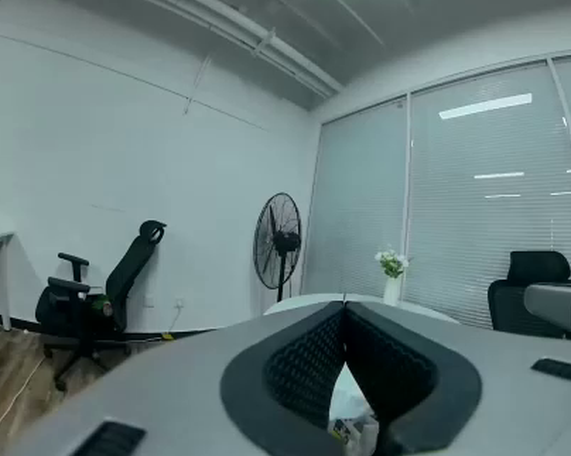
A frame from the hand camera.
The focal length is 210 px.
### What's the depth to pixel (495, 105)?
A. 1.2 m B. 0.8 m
B

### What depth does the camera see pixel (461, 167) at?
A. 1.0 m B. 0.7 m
A

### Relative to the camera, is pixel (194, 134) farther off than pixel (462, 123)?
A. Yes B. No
A

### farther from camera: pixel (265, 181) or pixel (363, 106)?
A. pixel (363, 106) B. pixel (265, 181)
B

